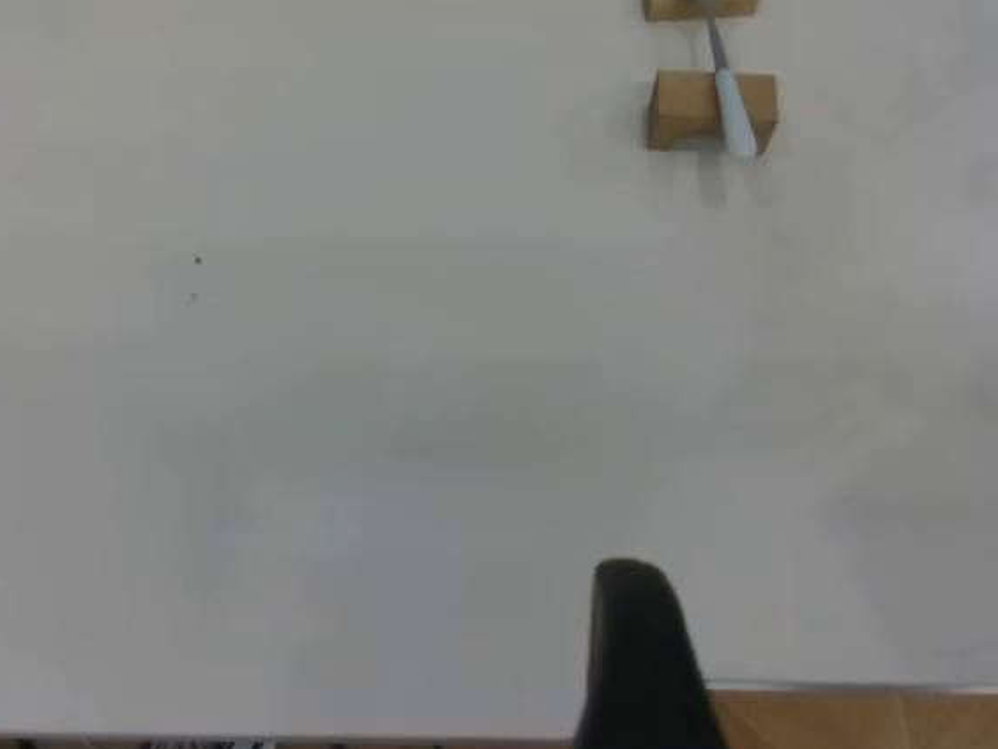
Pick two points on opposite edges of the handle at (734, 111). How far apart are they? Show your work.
Actual size: about 4.7 cm
Edges: (726, 70), (743, 156)
Size in the image = sqrt((743 - 726)^2 + (156 - 70)^2) = 88 px
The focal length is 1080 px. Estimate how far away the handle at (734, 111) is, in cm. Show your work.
Depth = focal length * actual size / size in the image = 1080 * 4.7 / 88 = 57.7 cm
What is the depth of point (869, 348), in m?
0.519
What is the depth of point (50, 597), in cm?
48.0
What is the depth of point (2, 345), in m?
0.539
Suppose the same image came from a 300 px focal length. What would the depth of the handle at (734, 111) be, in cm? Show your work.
Depth = focal length * actual size / size in the image = 300 * 4.7 / 88 = 16.0 cm
